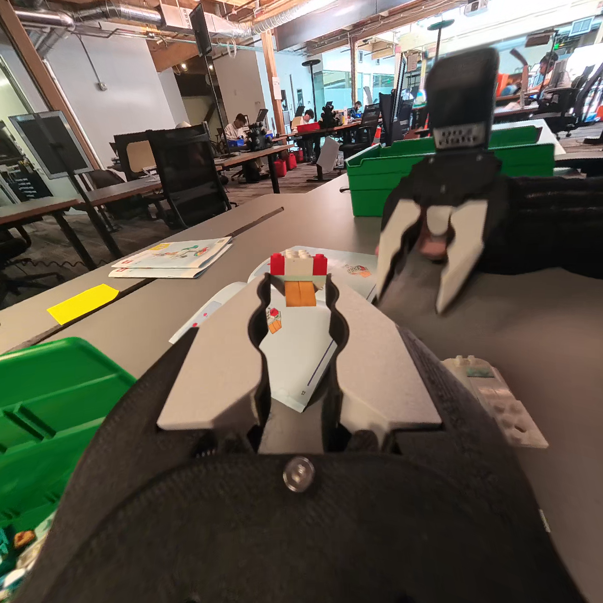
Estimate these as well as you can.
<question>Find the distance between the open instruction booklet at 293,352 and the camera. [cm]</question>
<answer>21.8</answer>
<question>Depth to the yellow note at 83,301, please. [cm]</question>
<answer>37.3</answer>
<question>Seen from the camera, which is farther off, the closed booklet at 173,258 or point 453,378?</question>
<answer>closed booklet at 173,258</answer>
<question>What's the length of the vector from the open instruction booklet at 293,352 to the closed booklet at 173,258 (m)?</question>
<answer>0.340</answer>
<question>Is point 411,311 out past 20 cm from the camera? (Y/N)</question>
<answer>Y.</answer>
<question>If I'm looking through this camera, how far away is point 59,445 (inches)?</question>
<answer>5.4</answer>
